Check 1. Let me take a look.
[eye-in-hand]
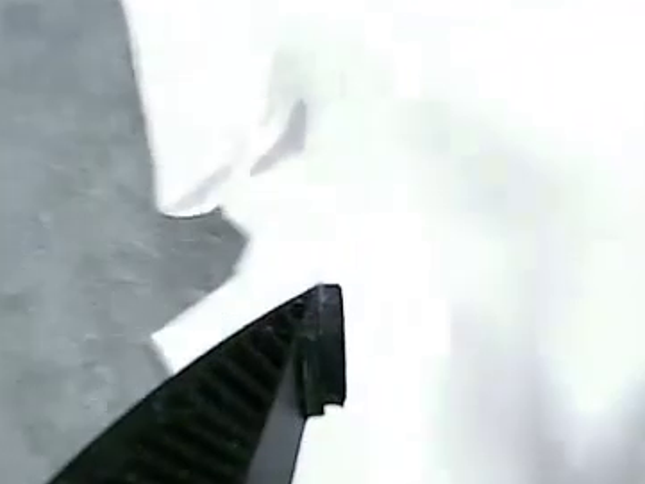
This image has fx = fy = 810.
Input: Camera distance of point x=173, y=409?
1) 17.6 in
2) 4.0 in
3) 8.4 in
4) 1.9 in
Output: 2
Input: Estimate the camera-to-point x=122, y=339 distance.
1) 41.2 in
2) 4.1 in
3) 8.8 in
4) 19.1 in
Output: 3
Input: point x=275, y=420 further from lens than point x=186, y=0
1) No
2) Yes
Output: 1
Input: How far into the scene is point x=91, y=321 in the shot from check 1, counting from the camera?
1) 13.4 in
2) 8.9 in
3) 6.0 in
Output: 2
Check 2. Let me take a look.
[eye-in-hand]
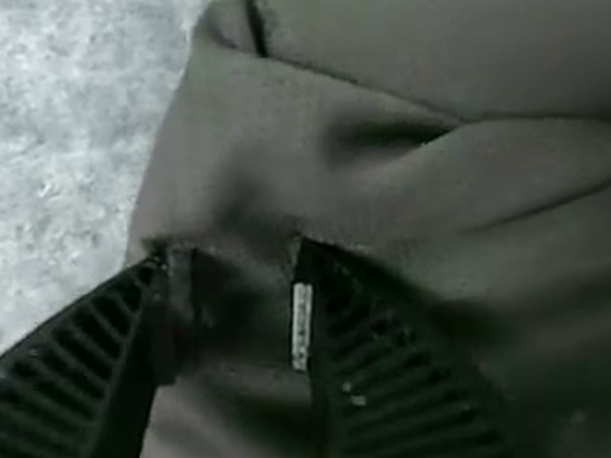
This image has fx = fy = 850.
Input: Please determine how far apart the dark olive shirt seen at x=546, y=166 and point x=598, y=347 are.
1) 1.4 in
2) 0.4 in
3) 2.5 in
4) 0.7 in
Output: 1
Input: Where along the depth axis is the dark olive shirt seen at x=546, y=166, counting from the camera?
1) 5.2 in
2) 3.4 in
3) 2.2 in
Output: 1
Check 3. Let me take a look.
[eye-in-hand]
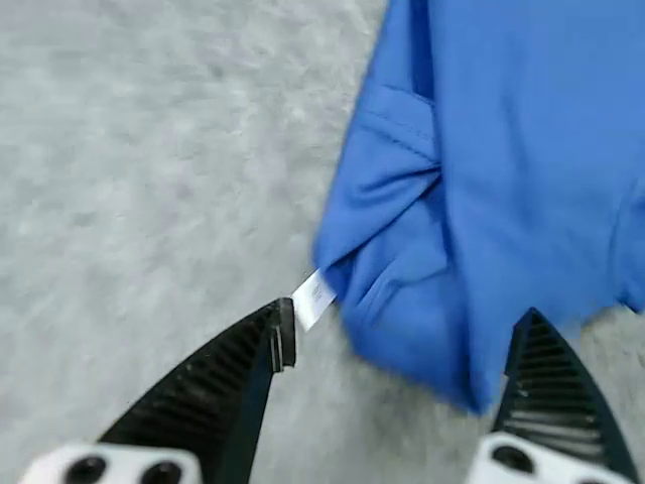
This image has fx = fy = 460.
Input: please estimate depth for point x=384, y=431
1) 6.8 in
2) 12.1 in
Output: 1
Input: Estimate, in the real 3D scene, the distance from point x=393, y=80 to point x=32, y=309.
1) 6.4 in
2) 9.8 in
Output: 1
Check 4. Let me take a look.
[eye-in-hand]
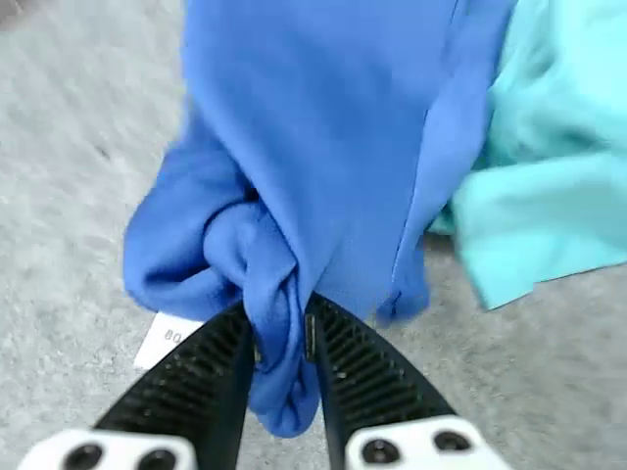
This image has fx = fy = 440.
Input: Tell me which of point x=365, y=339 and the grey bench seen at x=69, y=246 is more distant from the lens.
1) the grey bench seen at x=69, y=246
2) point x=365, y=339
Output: 1
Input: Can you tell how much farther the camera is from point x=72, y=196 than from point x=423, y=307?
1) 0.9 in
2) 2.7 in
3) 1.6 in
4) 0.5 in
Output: 3
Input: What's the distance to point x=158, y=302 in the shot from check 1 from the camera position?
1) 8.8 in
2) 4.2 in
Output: 1
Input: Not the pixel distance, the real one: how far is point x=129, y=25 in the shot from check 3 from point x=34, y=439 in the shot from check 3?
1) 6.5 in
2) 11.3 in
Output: 1
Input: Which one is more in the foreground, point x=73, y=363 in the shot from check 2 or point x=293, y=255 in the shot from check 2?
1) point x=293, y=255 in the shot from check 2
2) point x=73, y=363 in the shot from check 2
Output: 2
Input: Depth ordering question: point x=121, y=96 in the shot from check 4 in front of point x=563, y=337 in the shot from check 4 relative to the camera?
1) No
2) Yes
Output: 1
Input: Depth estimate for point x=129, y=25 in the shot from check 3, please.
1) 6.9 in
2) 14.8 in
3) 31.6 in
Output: 1
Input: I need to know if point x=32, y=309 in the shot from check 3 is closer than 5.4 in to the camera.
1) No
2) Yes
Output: 1
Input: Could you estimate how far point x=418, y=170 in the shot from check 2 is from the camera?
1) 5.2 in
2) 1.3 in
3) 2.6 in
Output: 1
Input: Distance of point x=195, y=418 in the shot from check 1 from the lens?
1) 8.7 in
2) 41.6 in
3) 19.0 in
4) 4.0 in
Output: 4
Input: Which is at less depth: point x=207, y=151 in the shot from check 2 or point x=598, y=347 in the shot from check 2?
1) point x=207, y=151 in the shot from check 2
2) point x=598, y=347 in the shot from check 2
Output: 1
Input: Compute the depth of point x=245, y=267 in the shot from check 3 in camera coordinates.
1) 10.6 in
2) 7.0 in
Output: 2
